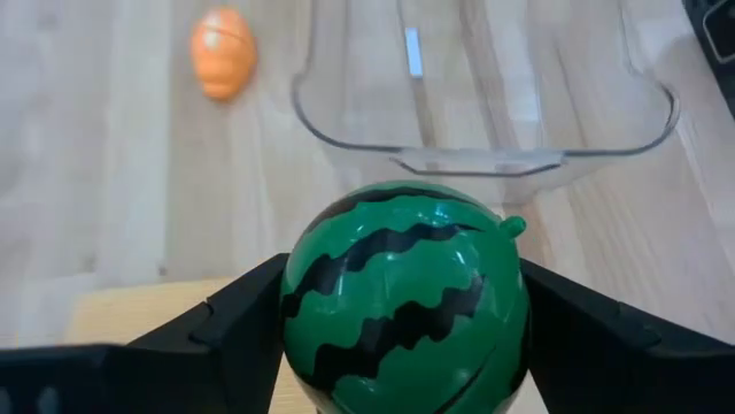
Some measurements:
Prompt: What's the camera depth reading for the green striped ball at pixel (404, 301)? No need to be exact.
Response: 0.07 metres.

Prompt: How far away from the viewer does the spot at pixel (559, 350) sit? No need to be exact.
Response: 0.08 metres.

Prompt: closer to camera: the spot at pixel (194, 378) or the spot at pixel (409, 70)?
Response: The spot at pixel (194, 378).

Prompt: Camera distance of the spot at pixel (552, 288)? No need to be exact.
Response: 0.08 metres.

